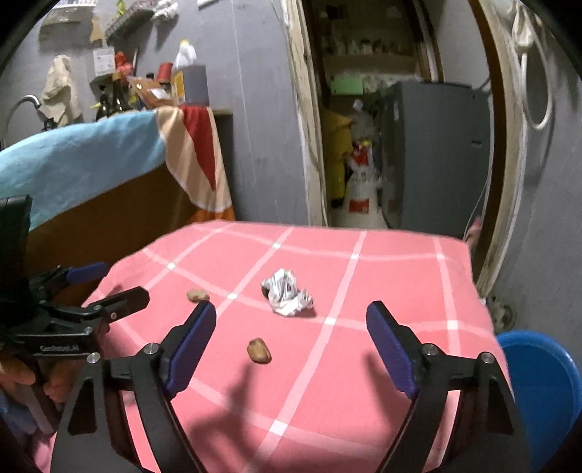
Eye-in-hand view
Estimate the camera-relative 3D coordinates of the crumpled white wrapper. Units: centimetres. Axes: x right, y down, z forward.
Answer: -0.1, 5.1, 20.6
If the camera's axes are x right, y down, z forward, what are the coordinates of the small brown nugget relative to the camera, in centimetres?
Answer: -2.2, 8.2, 15.2
